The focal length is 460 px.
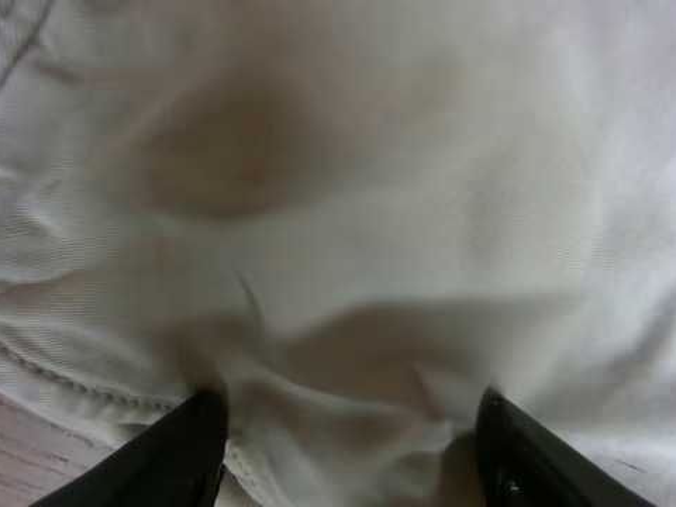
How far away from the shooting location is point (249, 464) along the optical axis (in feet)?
0.35

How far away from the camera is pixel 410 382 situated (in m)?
0.10

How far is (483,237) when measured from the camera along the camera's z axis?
9.2cm

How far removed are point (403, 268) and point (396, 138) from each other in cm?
2.6

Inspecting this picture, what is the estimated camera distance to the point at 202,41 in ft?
0.25

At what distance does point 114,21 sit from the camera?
76 millimetres

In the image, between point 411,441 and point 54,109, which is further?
point 411,441

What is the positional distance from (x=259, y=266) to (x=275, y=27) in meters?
0.04

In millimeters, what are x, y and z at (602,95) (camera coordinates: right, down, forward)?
(50, -30, 84)

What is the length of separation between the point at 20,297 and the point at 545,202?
106mm

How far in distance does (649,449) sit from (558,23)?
109mm

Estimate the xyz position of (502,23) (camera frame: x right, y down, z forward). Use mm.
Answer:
(29, -40, 78)

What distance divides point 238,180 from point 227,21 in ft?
0.09

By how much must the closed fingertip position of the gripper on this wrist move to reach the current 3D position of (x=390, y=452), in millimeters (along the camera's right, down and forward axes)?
(10, 14, 15)

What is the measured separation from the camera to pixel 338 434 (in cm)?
10.7

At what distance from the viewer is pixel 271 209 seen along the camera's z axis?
0.289 feet

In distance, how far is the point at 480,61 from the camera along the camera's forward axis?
81 millimetres

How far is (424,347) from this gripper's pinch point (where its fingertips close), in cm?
2.2

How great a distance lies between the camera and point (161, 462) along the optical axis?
0.07m

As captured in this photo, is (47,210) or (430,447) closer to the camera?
(47,210)

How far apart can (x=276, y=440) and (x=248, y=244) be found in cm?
4.7

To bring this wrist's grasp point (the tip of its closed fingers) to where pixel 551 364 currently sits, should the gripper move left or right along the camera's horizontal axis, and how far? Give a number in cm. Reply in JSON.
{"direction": "right", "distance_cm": 4.7}

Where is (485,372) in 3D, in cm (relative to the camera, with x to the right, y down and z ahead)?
(3.4, 2.7, 10.4)

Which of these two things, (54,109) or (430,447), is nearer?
(54,109)
